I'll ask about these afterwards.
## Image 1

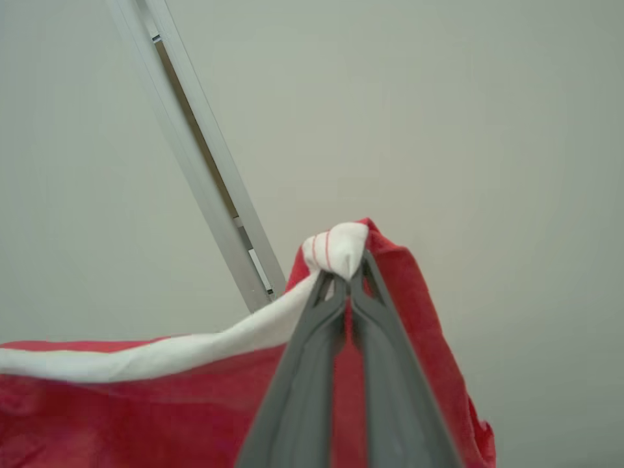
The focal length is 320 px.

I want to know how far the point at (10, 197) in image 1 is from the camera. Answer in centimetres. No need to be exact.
61
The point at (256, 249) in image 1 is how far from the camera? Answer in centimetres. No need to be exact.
54
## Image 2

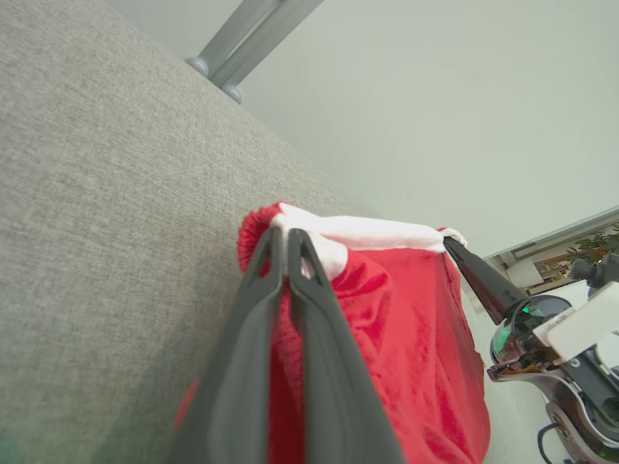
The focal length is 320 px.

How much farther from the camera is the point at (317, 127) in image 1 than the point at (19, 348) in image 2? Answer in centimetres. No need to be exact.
41
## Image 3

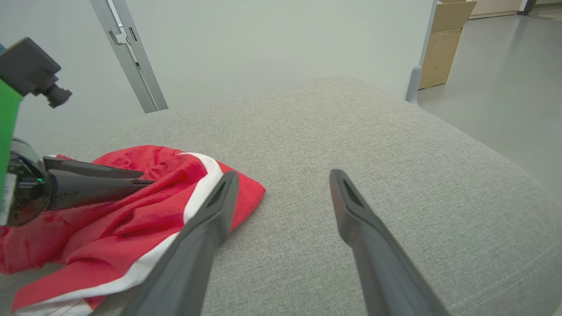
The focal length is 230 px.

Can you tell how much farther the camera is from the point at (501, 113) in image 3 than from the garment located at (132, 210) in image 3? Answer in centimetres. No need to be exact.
90
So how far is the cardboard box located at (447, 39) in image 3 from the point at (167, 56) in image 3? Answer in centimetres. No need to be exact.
142
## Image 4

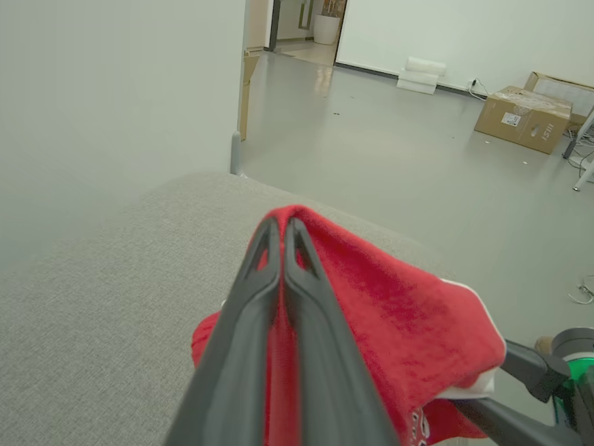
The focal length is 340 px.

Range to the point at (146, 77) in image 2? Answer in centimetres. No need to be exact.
15
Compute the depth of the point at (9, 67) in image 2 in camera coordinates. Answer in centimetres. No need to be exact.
9
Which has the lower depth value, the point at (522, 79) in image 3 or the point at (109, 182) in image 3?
point at (109, 182) in image 3
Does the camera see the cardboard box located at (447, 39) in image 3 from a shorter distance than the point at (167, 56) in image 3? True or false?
False
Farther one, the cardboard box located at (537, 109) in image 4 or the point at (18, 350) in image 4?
cardboard box located at (537, 109) in image 4
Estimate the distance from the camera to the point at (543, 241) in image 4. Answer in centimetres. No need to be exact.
136
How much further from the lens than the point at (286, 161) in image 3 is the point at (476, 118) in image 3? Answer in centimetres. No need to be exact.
79
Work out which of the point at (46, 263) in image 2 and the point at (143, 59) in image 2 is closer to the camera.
point at (46, 263) in image 2
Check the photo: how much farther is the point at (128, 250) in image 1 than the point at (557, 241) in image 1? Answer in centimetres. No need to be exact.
14
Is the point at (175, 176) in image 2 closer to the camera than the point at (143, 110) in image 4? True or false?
True
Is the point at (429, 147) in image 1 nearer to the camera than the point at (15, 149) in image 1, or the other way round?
point at (429, 147) in image 1
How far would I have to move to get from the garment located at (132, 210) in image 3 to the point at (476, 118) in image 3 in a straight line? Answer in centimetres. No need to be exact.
139
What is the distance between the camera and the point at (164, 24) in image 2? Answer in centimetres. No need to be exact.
41
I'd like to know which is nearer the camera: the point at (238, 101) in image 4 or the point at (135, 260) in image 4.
point at (135, 260) in image 4
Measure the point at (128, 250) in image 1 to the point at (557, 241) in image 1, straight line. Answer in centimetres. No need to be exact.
69
